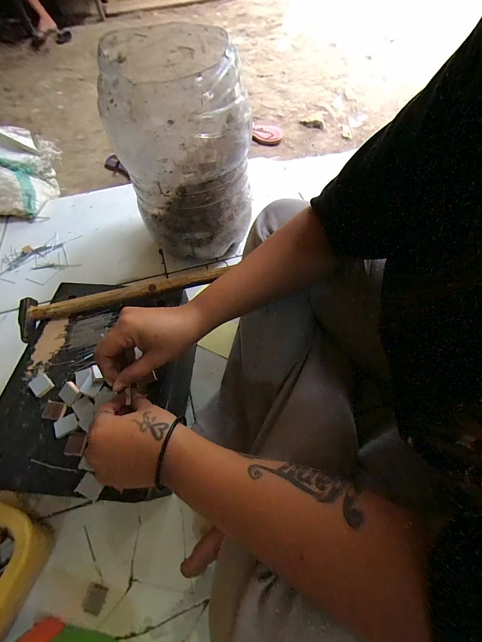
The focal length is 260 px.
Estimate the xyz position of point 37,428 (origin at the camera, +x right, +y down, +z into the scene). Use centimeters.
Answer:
(-23.8, 12.6, 30.6)

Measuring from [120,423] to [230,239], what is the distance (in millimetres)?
415

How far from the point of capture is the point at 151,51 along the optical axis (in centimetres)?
43.9

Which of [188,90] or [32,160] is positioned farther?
[32,160]

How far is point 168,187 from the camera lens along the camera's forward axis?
0.431m

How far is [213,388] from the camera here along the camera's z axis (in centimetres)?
46.2

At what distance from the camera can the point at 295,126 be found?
41.57 inches

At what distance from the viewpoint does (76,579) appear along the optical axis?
0.339 m

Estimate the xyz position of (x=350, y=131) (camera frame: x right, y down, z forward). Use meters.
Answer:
(0.443, -0.769, 1.063)

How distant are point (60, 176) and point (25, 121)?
1.945 ft

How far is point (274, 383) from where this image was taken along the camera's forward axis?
0.363 meters

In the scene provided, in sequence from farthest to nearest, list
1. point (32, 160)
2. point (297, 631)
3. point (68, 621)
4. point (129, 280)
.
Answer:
point (32, 160) > point (129, 280) > point (68, 621) > point (297, 631)

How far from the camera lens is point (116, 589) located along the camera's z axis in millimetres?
337

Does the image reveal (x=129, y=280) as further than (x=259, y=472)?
Yes

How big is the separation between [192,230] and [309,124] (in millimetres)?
906

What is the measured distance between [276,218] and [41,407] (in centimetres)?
39.4

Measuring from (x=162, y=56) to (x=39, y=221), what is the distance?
509 millimetres

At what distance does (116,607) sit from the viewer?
1.078ft

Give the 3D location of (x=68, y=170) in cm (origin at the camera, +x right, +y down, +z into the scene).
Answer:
(-67.0, -58.5, 101.6)

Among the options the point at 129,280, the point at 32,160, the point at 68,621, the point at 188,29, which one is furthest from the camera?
the point at 32,160

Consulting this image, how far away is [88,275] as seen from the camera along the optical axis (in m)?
0.598

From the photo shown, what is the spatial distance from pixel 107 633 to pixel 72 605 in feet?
0.177

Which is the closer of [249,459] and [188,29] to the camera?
[249,459]
